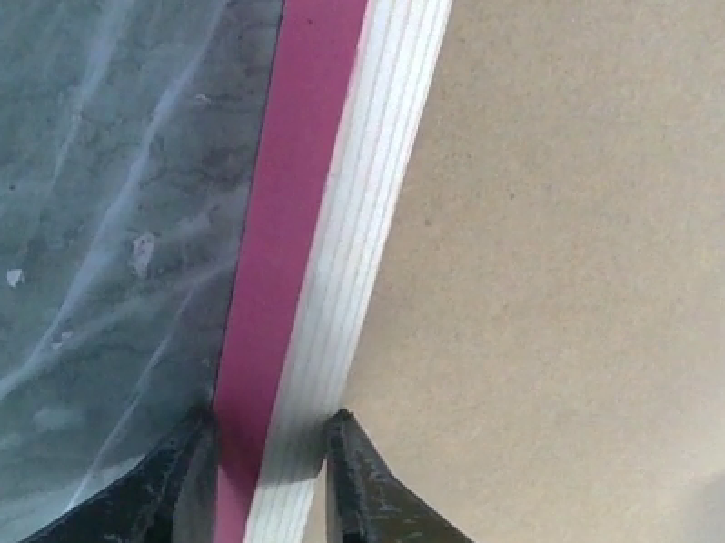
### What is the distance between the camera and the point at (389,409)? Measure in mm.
167mm.

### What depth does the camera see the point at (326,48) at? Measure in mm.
114mm.

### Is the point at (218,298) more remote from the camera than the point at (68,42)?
Yes.

